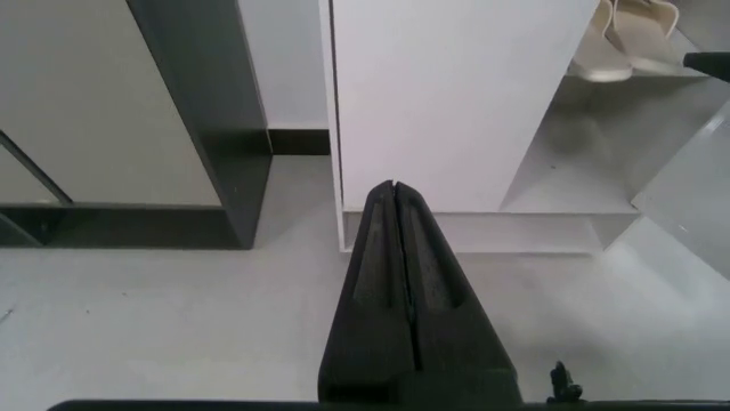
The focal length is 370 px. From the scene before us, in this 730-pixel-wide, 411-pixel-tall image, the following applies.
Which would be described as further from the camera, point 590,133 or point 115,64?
point 590,133

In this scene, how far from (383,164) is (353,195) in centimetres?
8.4

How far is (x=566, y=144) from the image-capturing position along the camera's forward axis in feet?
2.352

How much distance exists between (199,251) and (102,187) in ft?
0.710

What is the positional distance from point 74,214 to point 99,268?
140 millimetres

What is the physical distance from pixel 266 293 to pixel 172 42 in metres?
0.440

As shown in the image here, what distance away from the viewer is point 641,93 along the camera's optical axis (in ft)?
2.039

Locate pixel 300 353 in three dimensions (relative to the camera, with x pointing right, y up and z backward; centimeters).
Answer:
(-10.8, -24.1, -63.0)

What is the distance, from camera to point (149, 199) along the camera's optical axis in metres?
0.614

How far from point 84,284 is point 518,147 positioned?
2.637ft

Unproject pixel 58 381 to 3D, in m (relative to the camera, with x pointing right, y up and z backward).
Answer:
(-0.499, -0.279, -0.601)

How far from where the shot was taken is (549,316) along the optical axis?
0.682 metres

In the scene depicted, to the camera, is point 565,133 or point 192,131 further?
point 565,133

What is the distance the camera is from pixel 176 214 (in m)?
0.769

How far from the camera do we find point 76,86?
442 millimetres

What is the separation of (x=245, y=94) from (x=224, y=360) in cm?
47.9

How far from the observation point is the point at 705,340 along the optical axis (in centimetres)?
66.3

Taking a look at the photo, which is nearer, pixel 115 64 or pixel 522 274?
pixel 115 64

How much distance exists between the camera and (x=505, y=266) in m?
0.742

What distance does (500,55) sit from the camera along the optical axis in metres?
0.406

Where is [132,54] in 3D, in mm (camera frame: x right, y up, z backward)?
(-258, 174, -411)
